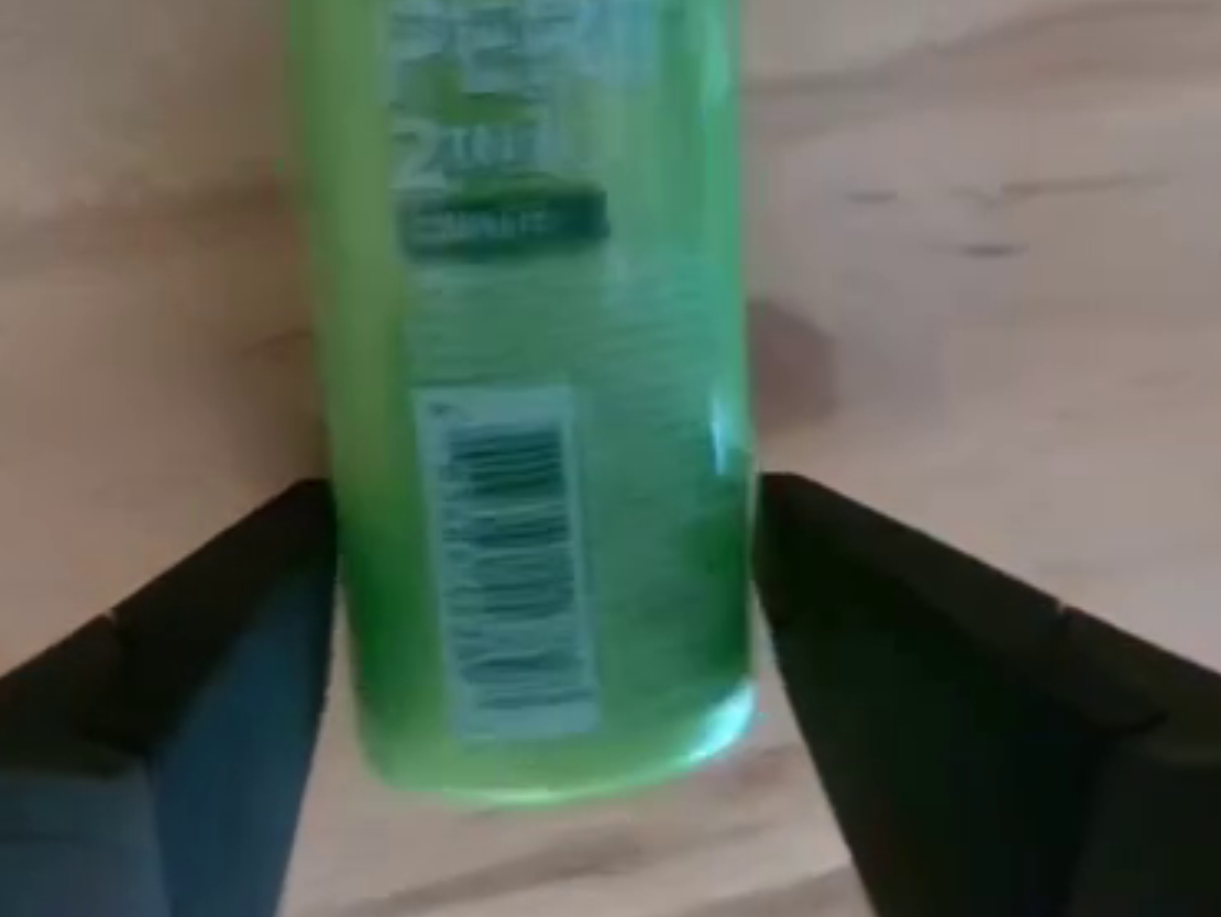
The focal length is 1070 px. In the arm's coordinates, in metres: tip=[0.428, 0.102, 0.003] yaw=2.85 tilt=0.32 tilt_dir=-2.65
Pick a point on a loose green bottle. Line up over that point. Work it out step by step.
Loose green bottle: at (539, 298)
Spot straight below the gripper: (565, 511)
Error right in the picture ≈ -0.009 m
Error up in the picture ≈ 0.024 m
Picture right, in the arm's axes = (cos(yaw), sin(yaw)) = (cos(2.85), sin(2.85)) = (-0.958, 0.287)
Picture up, in the arm's axes = (-sin(yaw), cos(yaw)) = (-0.287, -0.958)
Move = error right · picture right + error up · picture up = -0.009 · (-0.958, 0.287) + 0.024 · (-0.287, -0.958) = (0.002, -0.026) m
Goal = tip + move = (0.428, 0.102) + (0.002, -0.026) = (0.430, 0.076) m
Length of the move = √(0.002² + (-0.026)²) = 0.026 m
Lined up before the move (within 0.02 m)? 0.026 ≥ 0.02, so no
